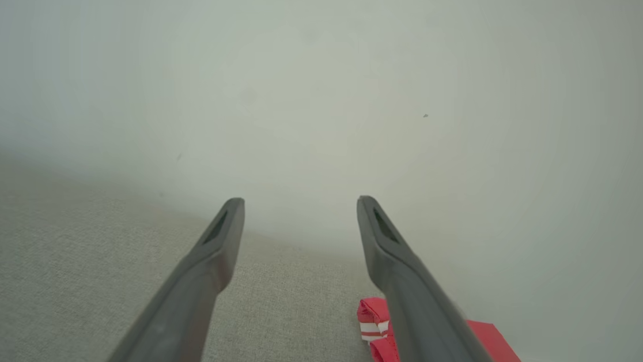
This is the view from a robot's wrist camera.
For this photo, is the surface at <625, 288> or the surface at <439, 136> closer to the camera?

surface at <439, 136>

In this picture, how far from the camera is the surface at <564, 253> (centimeters)? Digits only.

52.7

i need the depth for the surface at <495, 223>
[centimeters] Digits only.

51.5

Give me the range from the camera to the surface at <500, 238>. [centimeters] Digits only.

52.6

I'd like the distance from the camera to the surface at <499, 24>. [centimeters] Digits only.

40.2

Between the surface at <500, 238> and the surface at <439, 136>, how far is it (centimeters)? Digits only.

23.5

